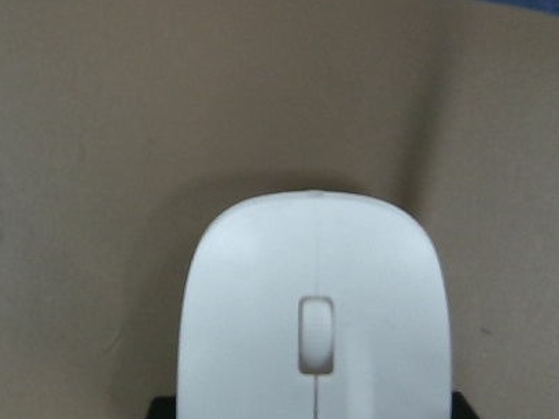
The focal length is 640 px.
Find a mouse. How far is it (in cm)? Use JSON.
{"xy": [315, 378], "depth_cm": 13.5}
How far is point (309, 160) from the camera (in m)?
0.148
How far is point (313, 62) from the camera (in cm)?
14.4
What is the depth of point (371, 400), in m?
0.134
